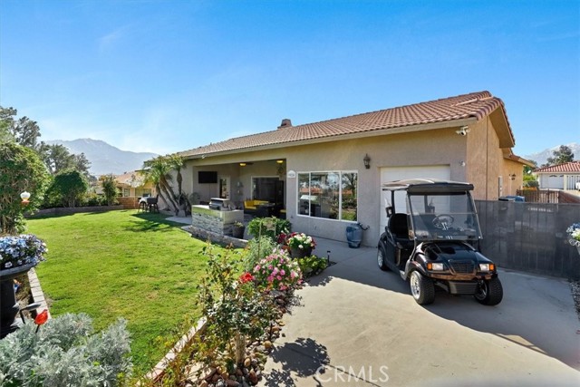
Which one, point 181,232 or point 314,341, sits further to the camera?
point 181,232

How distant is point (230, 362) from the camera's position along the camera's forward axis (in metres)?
3.01

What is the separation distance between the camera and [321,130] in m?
12.2

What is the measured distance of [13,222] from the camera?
24.3ft

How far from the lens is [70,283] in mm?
5773

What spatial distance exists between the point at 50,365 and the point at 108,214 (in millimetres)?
19839

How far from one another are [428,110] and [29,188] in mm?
12934

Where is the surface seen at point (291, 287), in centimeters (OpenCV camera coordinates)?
(3, 184, 527)

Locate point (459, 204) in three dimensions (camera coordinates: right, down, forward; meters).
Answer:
(3.38, 0.22, 5.37)

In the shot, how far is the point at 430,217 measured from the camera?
530cm

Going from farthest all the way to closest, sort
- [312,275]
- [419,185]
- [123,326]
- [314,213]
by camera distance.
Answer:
[314,213] > [312,275] > [419,185] > [123,326]

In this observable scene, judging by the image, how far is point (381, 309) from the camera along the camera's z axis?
455 cm

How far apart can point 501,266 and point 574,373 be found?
447 centimetres

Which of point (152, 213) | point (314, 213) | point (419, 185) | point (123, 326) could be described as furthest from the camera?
point (152, 213)

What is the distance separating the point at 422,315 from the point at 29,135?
6170 cm

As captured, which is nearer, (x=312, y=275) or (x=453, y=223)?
(x=453, y=223)

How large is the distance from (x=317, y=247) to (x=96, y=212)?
18.8 meters

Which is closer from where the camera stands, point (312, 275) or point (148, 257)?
point (312, 275)

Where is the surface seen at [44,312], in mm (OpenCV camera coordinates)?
(-2178, 1055, 2395)

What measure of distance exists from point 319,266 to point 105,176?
22.5 metres

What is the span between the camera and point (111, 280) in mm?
5961

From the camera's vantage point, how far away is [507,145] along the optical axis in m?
12.1

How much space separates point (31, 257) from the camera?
392cm
